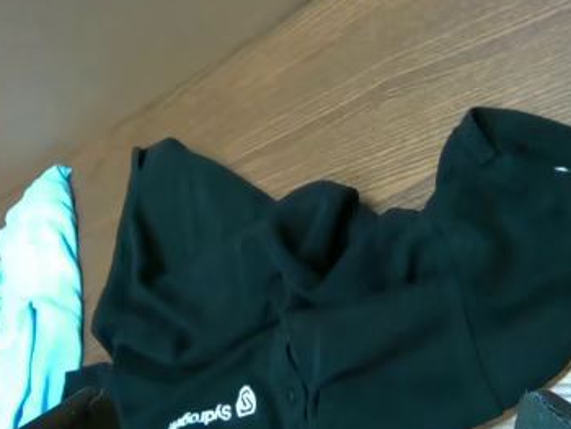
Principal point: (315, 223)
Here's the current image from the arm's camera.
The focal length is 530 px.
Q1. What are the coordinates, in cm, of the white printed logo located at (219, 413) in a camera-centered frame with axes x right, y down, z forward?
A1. (-7.4, 14.8, 40.9)

